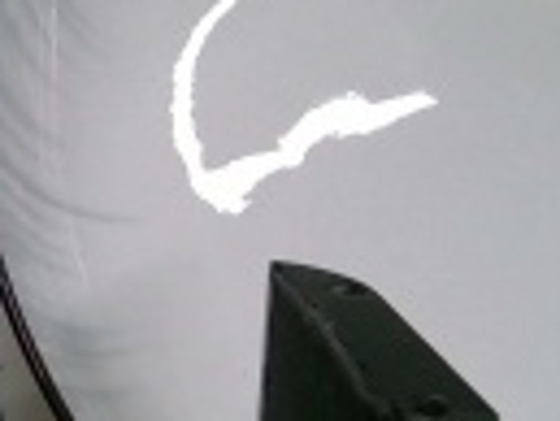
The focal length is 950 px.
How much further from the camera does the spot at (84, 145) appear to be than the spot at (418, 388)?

6.9 centimetres.

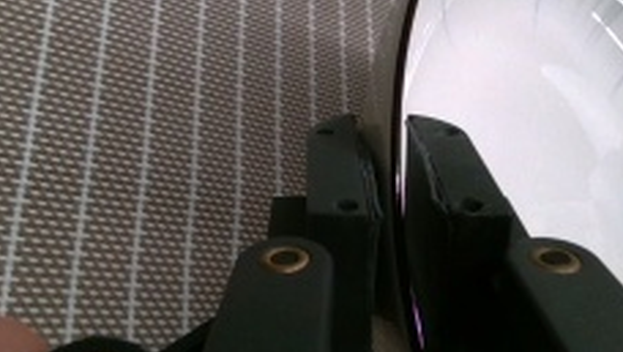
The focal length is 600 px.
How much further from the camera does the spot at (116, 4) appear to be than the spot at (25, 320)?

2.7 centimetres.

